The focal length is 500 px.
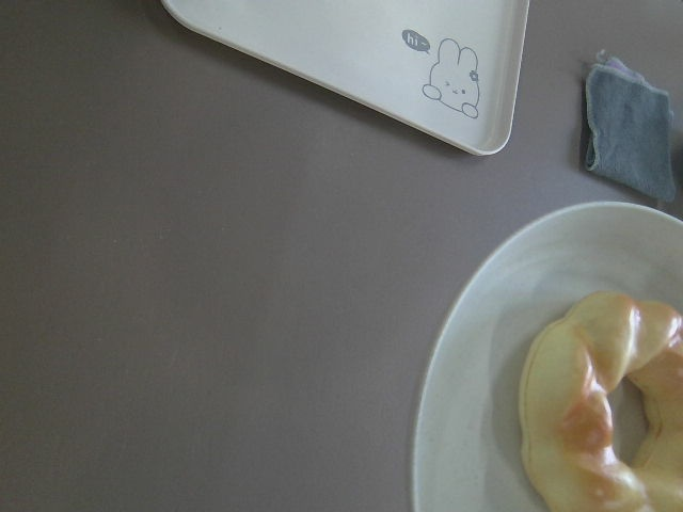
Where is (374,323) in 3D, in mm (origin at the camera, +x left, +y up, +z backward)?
(-24, -49, -375)

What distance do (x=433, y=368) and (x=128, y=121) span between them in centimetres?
25.1

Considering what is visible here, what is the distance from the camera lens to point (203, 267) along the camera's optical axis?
325 mm

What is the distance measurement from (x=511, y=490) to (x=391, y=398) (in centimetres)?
18.6

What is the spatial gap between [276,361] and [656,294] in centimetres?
22.6

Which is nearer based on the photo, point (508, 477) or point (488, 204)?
point (508, 477)

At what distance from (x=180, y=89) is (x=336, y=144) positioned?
0.116 metres

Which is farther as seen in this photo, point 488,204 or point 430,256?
point 488,204

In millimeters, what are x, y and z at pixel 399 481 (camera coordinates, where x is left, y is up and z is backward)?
(-43, -166, -370)

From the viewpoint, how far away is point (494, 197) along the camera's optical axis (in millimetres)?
438

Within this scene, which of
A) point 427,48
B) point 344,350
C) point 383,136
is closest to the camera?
point 344,350

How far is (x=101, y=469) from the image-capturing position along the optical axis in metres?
0.288

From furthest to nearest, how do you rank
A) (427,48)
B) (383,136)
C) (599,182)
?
(599,182)
(427,48)
(383,136)

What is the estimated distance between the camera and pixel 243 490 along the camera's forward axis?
321mm

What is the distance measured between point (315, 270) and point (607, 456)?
0.722ft

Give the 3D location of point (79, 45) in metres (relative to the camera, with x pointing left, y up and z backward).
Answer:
(0.163, 0.133, -0.307)

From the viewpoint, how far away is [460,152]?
42.7cm

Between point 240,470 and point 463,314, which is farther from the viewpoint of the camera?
point 240,470

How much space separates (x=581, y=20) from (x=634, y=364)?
45.0cm

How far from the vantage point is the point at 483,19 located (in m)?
0.454

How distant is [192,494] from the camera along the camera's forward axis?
307 mm

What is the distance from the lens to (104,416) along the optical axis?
0.955ft

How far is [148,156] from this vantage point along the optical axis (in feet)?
1.042
